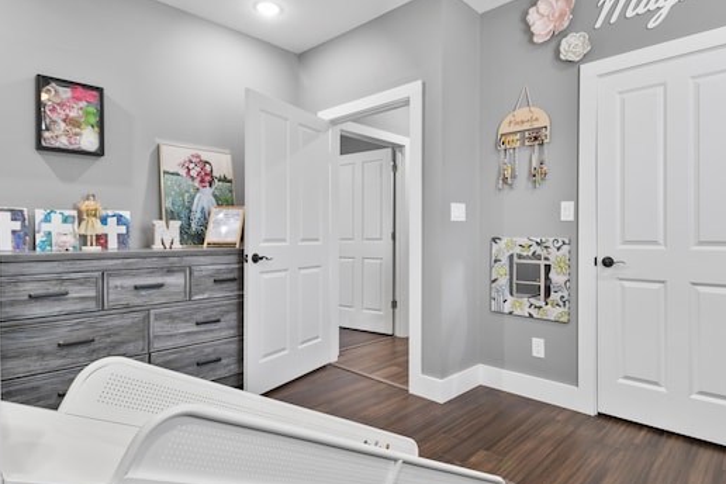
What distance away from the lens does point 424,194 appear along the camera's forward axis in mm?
2970

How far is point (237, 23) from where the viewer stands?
339 cm

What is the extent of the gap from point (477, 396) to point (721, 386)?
4.39 ft

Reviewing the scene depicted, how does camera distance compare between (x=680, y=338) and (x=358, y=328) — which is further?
(x=358, y=328)

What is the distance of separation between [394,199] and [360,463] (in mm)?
3833

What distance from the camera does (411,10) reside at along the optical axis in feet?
9.97

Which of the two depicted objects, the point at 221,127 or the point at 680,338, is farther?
the point at 221,127

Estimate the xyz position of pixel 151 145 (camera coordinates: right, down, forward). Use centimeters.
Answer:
(-148, -67, 306)

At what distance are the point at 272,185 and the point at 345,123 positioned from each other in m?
1.08

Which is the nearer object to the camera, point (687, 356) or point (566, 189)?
point (687, 356)

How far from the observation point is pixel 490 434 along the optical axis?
2400 mm

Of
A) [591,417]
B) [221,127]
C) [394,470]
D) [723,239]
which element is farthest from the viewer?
[221,127]

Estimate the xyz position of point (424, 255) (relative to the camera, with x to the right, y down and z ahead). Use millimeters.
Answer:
(420, 92, 2965)

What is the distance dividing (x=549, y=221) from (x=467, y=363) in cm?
114

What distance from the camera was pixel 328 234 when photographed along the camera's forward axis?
3.61 m

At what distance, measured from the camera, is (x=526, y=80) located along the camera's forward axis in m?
2.93

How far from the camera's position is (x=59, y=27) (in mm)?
2666

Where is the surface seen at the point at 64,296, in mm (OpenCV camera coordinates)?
(-1514, 274, 2230)

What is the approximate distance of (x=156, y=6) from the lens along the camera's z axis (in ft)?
10.1

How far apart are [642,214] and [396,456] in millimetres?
2115

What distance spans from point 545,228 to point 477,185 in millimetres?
591

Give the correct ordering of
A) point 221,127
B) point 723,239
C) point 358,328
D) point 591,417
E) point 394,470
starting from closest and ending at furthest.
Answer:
point 394,470 < point 723,239 < point 591,417 < point 221,127 < point 358,328

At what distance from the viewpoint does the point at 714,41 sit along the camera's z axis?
220 centimetres
